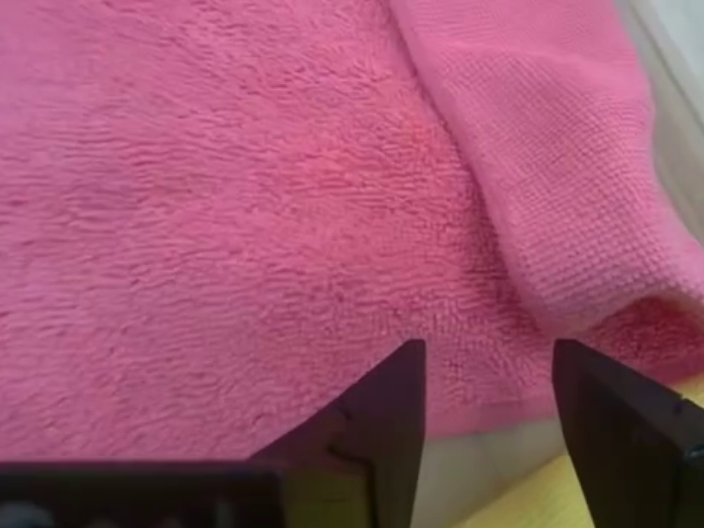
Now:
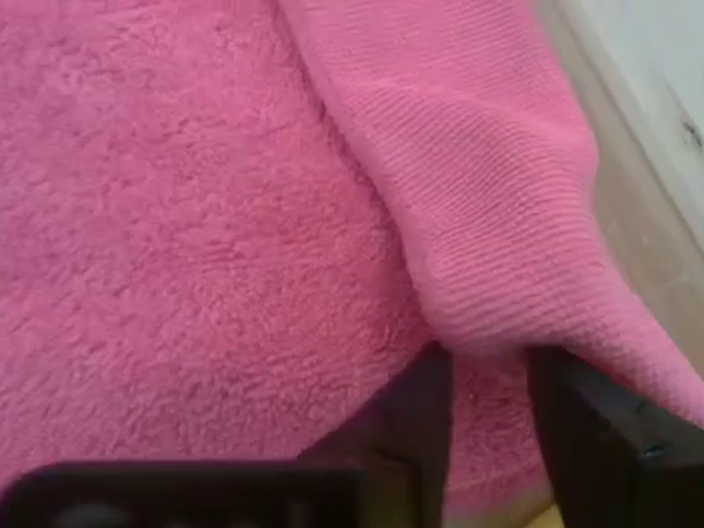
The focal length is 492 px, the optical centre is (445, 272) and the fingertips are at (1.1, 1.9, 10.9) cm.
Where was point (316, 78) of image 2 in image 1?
[408, 39]
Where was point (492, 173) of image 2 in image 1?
[559, 126]
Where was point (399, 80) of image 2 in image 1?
[478, 41]
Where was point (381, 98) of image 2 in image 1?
[463, 58]
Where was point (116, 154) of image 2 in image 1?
[246, 94]
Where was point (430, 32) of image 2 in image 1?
out of view
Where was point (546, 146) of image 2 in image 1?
[607, 100]
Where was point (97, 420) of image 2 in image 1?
[234, 312]
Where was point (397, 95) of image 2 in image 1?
[477, 55]
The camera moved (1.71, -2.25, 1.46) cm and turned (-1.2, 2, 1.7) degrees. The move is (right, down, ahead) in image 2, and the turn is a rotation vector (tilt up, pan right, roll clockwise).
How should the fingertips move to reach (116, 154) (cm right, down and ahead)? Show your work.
In image 1: (246, 94)
Lens distortion: small
Corrected for the turn = (246, 94) rotated by (1.2, -2, -1.7) degrees = (219, 86)
Disparity in x = 219 - 116 = 103 px
Pixels from centre = 219 - 445 = -226 px
Depth = (focal length * move right - pixels from centre * move ahead) / disparity = (492 * 1.71 - (-226) * 1.46) / 103 = (841.32 - (-329.96)) / 103 = 1171.28 / 103 = 11.4 cm
Right of the camera = (x - centre x) * depth / focal length = (116 - 445) * 11.4 / 492 = -7.6 cm
Down from the camera = (y - centre y) * depth / focal length = (154 - 272) * 11.4 / 492 = -2.7 cm
From the fingertips = (right, down, depth) - fingertips = (-7.6, -2.7, 11.4) - (1.1, 1.9, 10.9) = (-8.7, -4.6, 0.5) cm
Between the fingers? no
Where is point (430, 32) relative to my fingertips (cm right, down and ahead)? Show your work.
In image 1: out of view, so can't triangulate
Depth by eye ≈ 12.7 cm
Right of the camera = (x - centre x) * depth / focal length = (430 - 445) * 12.7 / 492 = -0.4 cm
Down from the camera = (y - centre y) * depth / focal length = (32 - 272) * 12.7 / 492 = -6.2 cm
From the fingertips = (right, down, depth) - fingertips = (-0.4, -6.2, 12.7) - (1.1, 1.9, 10.9) = (-1.5, -8.1, 1.8) cm
Between the fingers? no
